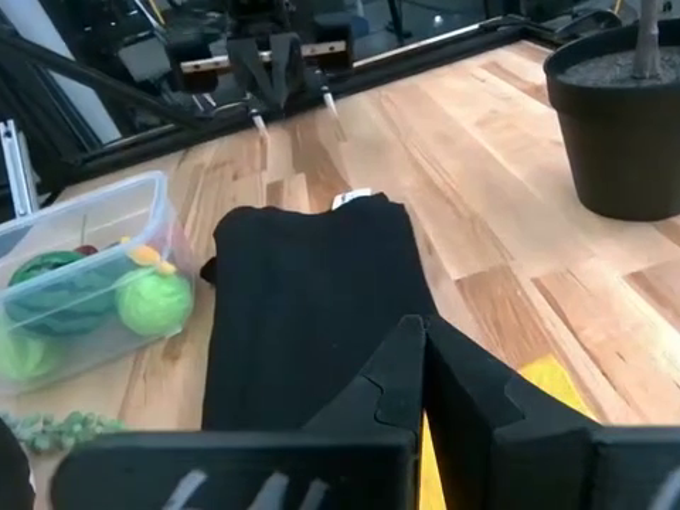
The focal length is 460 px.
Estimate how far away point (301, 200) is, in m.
0.455
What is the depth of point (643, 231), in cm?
29.9
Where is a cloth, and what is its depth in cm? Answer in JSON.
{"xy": [315, 275], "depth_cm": 32.4}
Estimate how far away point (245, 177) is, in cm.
53.7
